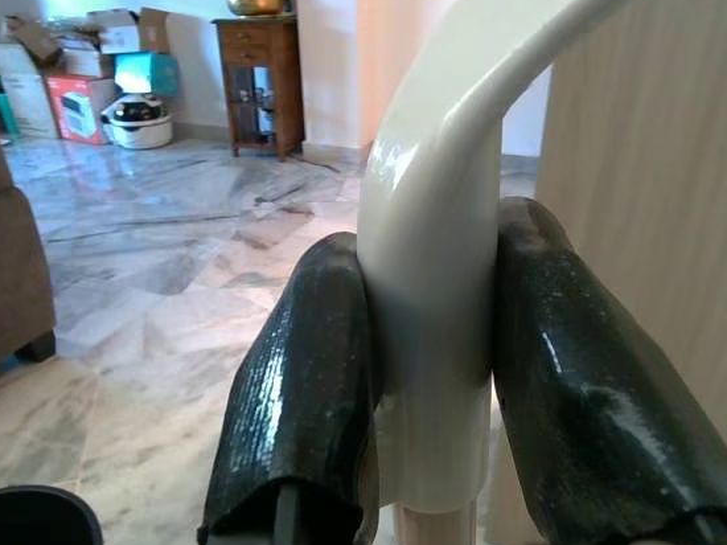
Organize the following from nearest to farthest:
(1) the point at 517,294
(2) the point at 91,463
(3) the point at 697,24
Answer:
(1) the point at 517,294, (3) the point at 697,24, (2) the point at 91,463

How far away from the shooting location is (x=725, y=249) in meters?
0.511

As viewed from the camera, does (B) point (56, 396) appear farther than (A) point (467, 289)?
Yes

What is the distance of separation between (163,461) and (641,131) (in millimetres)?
994

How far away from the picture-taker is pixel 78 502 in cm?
65.0

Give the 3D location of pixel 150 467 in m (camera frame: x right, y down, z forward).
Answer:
(-0.412, 0.376, 1.044)

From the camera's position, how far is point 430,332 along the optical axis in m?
0.076

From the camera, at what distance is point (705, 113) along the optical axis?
0.467 m

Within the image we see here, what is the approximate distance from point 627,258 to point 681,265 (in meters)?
0.050

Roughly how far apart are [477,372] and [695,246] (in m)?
0.537

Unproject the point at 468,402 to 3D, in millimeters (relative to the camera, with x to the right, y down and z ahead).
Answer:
(17, 21, 88)

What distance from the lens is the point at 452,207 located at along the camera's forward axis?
6.8cm

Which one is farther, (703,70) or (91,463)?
(91,463)

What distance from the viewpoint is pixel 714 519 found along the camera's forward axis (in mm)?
65

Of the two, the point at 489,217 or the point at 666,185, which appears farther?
the point at 666,185

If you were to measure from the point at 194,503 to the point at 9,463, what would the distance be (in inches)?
16.20

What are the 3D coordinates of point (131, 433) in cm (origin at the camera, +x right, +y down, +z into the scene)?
(-48.5, 33.5, 112.9)

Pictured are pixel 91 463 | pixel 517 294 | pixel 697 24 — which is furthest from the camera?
pixel 91 463

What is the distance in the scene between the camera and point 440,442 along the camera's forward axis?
0.092 meters

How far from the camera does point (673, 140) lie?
489 millimetres

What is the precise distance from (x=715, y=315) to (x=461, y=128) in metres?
0.595

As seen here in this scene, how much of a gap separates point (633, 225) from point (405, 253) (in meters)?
0.544

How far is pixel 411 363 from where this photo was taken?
81mm
